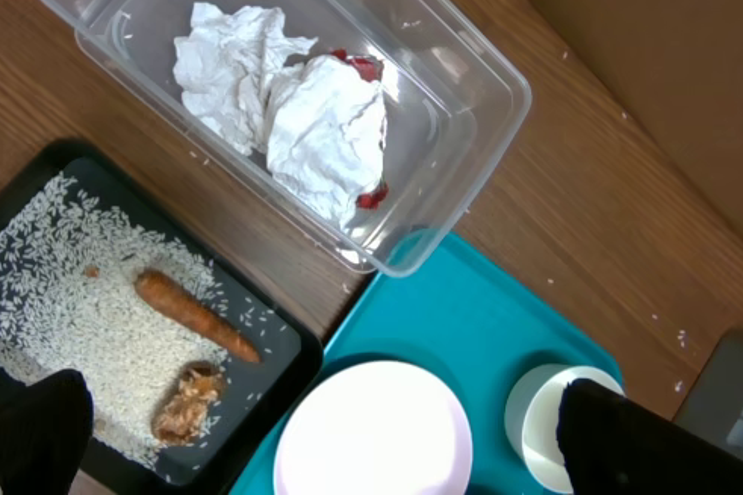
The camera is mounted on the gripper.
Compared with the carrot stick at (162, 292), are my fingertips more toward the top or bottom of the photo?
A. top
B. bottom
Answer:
B
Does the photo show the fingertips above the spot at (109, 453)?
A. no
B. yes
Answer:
B
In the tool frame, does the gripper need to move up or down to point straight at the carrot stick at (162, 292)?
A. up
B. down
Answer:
B
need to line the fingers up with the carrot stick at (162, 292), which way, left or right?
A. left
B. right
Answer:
A
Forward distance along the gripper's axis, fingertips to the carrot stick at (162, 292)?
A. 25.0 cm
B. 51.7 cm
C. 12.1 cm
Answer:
A
